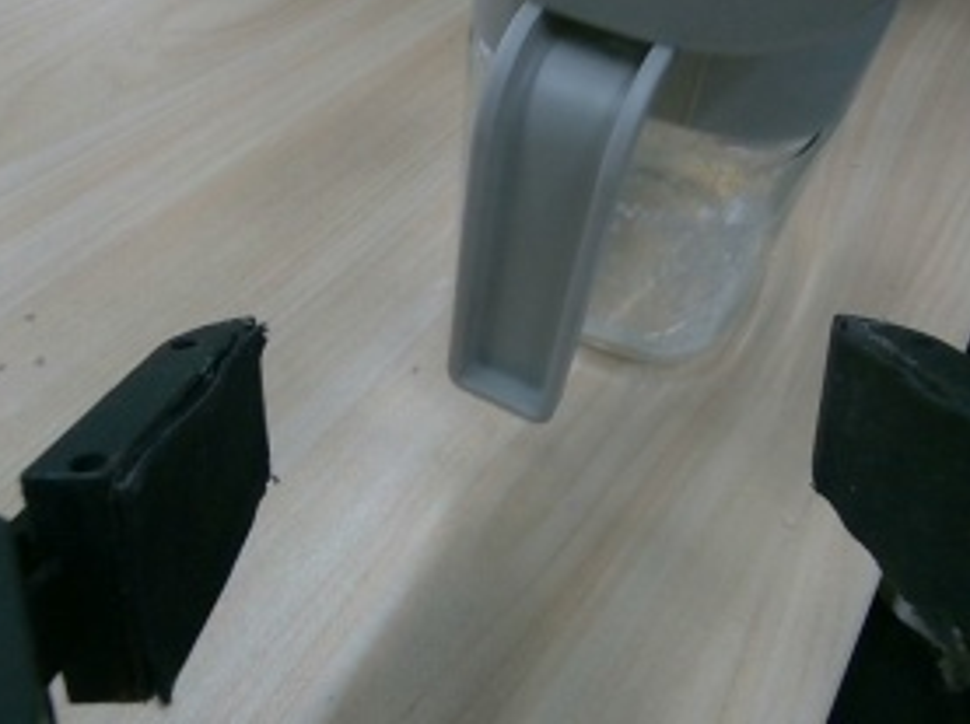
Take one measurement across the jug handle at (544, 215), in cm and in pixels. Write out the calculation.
Real size ~ 2.2 cm
Edge pixels: (466, 190), (602, 234)
Apparent size = sqrt((602 - 466)**2 + (234 - 190)**2) = 143 px
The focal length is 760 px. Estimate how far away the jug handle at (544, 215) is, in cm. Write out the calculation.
Distance = focal length * real size / apparent size = 760 * 2.2 / 143 = 11.7 cm
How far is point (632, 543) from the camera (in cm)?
15.5
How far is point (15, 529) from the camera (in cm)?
6.6
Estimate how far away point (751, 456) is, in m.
0.17
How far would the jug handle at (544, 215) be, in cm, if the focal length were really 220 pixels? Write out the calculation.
Distance = focal length * real size / apparent size = 220 * 2.2 / 143 = 3.4 cm
